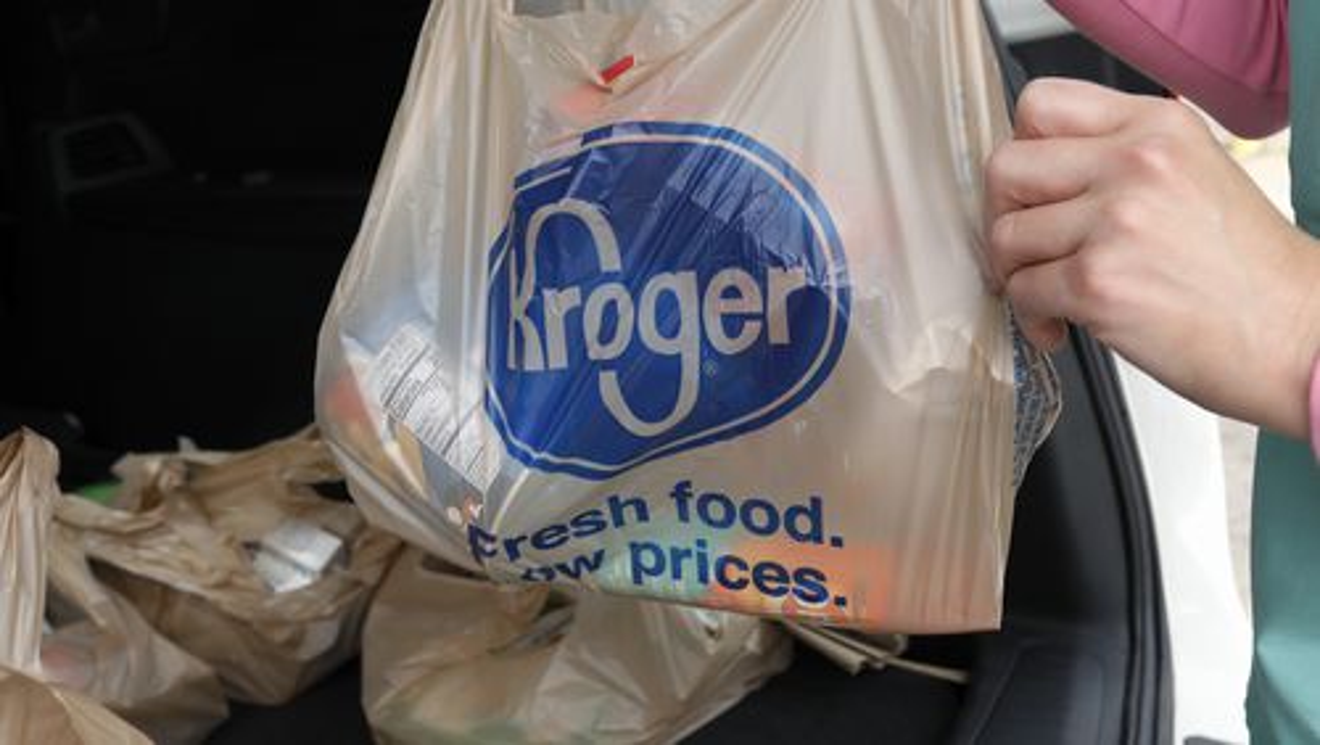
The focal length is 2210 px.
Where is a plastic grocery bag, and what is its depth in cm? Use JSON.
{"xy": [241, 561], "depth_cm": 172.7}
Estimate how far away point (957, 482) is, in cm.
117.4
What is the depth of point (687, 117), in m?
1.203
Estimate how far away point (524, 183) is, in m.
1.256
